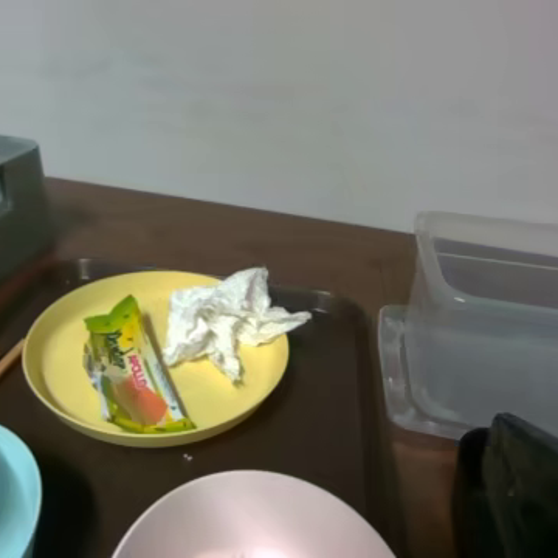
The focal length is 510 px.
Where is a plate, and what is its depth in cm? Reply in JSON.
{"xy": [219, 402], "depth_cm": 32.9}
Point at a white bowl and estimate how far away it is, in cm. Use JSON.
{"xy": [242, 513], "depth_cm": 23.2}
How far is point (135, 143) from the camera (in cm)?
63.4
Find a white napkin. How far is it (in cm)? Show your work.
Position in the image: (222, 315)
Edge pixels: (174, 365), (266, 284)
Size in the image = √((266 - 174)² + (365 - 284)²) = 123 px
Physical size ≈ 9.2 cm
Depth = focal length × physical size / size in the image = 510 × 9.2 / 123 = 38.1 cm
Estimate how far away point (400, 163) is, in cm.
55.8
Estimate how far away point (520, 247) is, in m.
0.371
